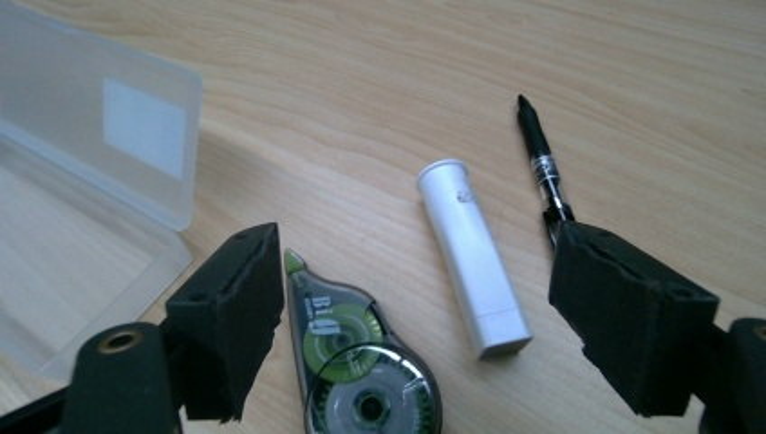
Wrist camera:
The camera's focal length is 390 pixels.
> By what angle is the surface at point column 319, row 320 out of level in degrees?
Roughly 1°.
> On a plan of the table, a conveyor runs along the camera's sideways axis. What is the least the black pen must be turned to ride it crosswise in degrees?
Roughly 1°.
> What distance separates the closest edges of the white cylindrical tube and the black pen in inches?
Roughly 1.5 inches.
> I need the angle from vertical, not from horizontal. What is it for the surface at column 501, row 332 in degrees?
Roughly 87°.
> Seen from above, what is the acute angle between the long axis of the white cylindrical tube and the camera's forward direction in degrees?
Roughly 8°.
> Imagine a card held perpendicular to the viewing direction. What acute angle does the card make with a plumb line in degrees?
Roughly 54°.
